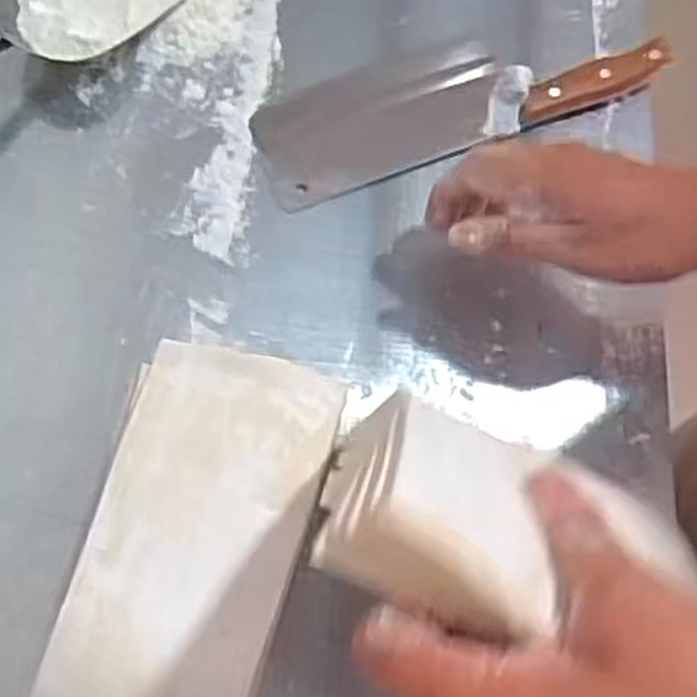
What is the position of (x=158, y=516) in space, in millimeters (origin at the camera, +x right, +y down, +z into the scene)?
(-108, 95, 539)

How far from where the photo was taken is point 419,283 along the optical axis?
64.6cm

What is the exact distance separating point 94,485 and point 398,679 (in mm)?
342

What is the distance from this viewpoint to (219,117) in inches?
26.36

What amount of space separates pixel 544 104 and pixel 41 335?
386 millimetres

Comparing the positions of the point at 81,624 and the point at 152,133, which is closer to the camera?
the point at 81,624

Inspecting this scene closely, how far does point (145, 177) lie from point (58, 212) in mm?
66

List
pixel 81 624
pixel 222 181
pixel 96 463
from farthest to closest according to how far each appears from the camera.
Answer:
pixel 222 181, pixel 96 463, pixel 81 624

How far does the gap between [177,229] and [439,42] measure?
252mm

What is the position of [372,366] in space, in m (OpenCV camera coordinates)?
(0.015, 0.011, 0.623)

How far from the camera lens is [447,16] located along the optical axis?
717 millimetres

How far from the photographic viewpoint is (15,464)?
590 mm

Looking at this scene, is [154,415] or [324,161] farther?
[324,161]

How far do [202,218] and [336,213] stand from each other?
9.4cm

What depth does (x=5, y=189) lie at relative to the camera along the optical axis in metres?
0.64

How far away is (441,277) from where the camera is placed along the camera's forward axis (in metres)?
0.65

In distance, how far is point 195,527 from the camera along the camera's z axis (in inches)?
21.30

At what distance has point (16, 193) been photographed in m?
0.64

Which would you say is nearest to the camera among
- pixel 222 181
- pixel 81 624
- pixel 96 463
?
pixel 81 624

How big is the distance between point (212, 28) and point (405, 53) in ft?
0.49

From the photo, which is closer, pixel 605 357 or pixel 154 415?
pixel 154 415

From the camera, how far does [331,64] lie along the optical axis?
27.18 inches

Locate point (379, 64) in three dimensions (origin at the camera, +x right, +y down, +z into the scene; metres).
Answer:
(0.024, -0.214, 0.698)
